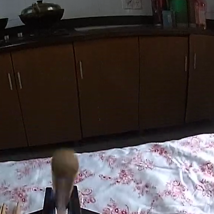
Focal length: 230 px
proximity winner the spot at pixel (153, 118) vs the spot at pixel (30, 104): spot at pixel (30, 104)
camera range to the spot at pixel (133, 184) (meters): 0.35
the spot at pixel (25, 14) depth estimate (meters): 1.41
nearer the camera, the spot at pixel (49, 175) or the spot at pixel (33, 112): spot at pixel (49, 175)
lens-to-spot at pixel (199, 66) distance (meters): 1.59
